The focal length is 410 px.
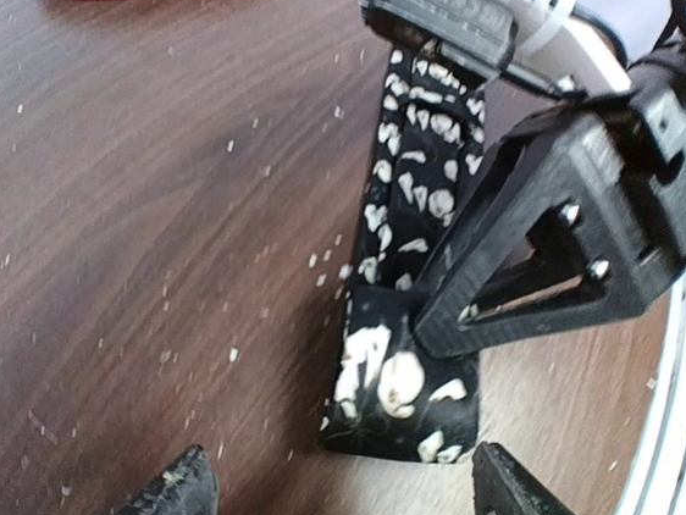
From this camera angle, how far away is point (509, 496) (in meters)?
0.067

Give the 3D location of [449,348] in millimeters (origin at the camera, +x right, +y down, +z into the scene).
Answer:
(36, 30, 132)

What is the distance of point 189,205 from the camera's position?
185 millimetres

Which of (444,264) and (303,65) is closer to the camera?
(444,264)

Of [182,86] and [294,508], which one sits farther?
[182,86]

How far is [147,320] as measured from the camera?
157 millimetres

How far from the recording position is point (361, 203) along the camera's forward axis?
0.202 m

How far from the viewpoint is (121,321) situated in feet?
0.506

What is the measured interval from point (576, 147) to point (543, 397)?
12.5 centimetres

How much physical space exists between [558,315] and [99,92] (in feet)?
0.874

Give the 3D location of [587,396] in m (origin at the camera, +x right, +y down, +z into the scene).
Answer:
(0.124, 0.070, 0.175)

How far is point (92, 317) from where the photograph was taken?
5.98 inches

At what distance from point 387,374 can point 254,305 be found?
0.068 m

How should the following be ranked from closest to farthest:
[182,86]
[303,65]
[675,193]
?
[675,193] → [182,86] → [303,65]

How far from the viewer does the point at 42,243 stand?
0.529 feet

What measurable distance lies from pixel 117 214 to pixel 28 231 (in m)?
0.050

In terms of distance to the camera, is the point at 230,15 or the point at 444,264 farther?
the point at 230,15

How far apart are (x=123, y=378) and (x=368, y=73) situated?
22.7 cm

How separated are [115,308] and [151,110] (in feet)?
0.390

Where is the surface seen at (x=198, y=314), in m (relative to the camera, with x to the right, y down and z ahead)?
(-0.060, 0.024, 0.162)

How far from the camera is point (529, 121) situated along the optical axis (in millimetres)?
142

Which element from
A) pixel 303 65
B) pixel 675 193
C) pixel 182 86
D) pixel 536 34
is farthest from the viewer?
pixel 303 65

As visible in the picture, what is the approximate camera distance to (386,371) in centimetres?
12.8
